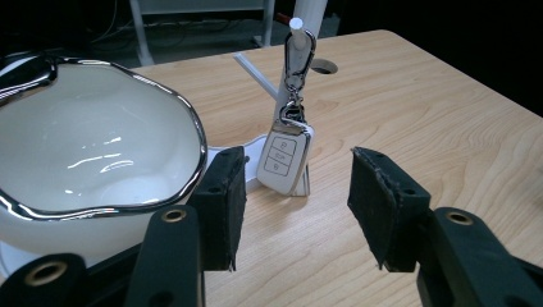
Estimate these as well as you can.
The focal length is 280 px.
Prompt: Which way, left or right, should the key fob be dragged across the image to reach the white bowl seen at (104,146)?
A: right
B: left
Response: B

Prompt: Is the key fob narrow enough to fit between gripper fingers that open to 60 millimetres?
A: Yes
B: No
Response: A

